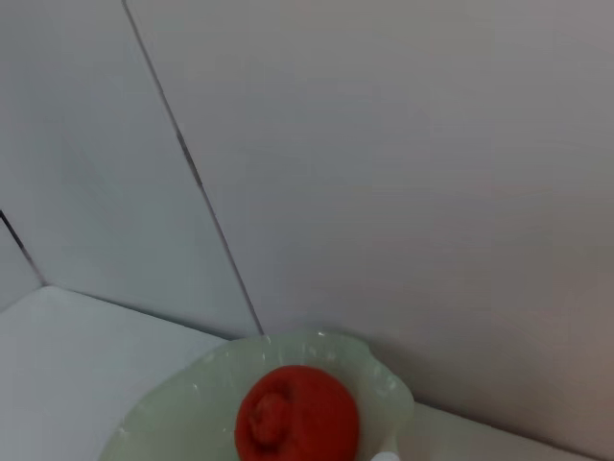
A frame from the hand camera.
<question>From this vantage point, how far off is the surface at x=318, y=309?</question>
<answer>~18.1 inches</answer>
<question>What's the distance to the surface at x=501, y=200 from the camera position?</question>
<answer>~12.0 inches</answer>
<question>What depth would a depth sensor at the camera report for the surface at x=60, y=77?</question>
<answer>~19.8 inches</answer>
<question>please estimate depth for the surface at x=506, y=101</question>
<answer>~10.9 inches</answer>
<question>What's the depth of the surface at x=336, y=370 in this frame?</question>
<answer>~16.7 inches</answer>
